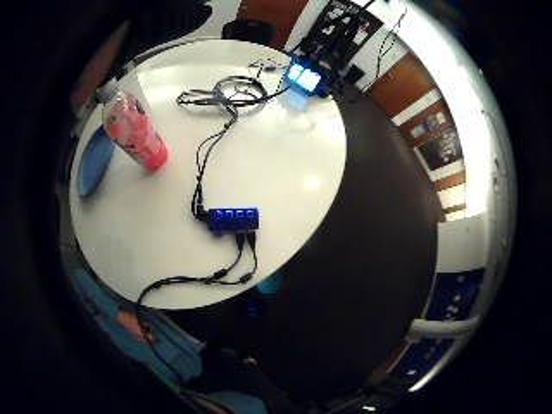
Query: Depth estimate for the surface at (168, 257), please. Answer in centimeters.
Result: About 17.0 centimeters.
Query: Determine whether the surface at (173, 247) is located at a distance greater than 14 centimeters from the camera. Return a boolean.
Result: True
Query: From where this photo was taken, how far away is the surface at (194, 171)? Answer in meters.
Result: About 0.224 meters.
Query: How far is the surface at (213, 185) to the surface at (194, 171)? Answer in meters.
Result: About 0.053 meters.
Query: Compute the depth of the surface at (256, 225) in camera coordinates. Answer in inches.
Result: About 8.3 inches.
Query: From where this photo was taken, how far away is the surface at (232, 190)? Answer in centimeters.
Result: About 23.3 centimeters.
